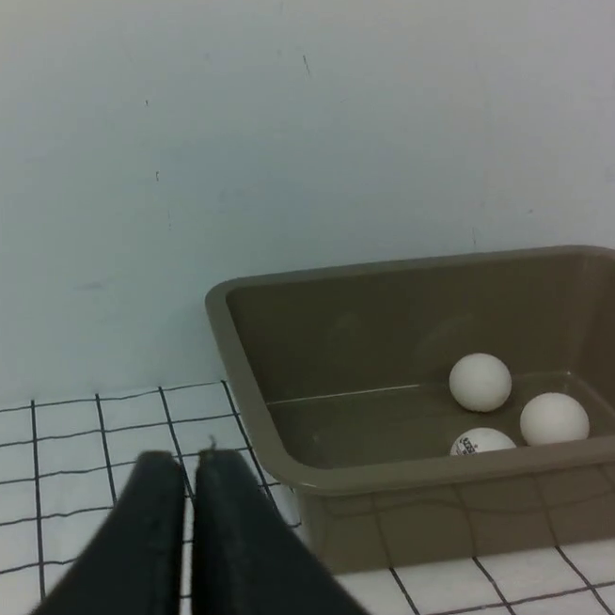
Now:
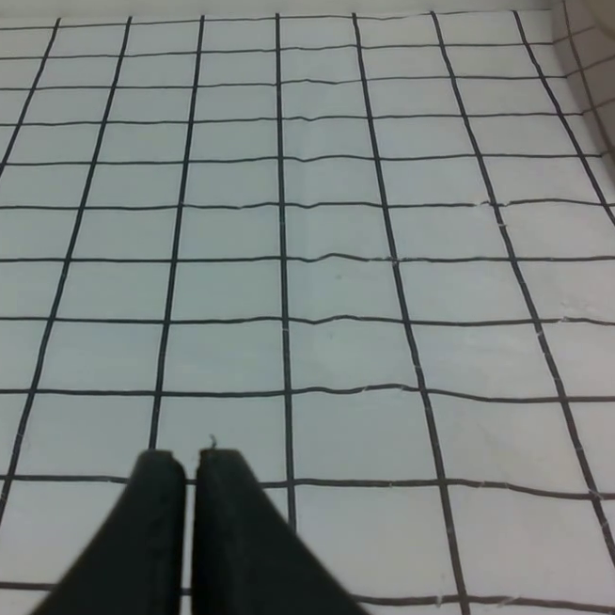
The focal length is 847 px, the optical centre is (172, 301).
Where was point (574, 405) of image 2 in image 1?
out of view
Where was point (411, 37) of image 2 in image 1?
[145, 416]
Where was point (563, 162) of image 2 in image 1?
hidden
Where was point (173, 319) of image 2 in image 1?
out of view
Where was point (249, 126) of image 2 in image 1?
[12, 529]
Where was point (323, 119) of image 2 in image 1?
[76, 513]
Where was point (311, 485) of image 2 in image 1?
out of view
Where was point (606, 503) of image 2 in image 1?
out of view
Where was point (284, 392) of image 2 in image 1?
out of view
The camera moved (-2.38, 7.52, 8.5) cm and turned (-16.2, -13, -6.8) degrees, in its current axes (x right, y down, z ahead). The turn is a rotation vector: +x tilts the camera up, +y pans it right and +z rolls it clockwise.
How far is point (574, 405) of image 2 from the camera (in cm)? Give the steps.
Match in image 1: out of view, so can't triangulate
Depth by eye ≈ 29.6 cm
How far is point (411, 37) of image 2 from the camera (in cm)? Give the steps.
Match in image 1: (145, 416)
Lens distortion: small
With the camera's turn undone = (145, 416) rotated by (16.2, 13, 6.8) degrees = (341, 182)
Parallax in y = 182 − 37 = 145 px
Pixels from centre = 182 − 301 = -119 px
Depth = (focal length × move down − pixels from centre × move ahead) ÷ parallax = (847 × 7.52 − (-119) × 8.5) ÷ 145 = (6369.44 − (-1011.5)) ÷ 145 = 7380.94 ÷ 145 = 50.9 cm
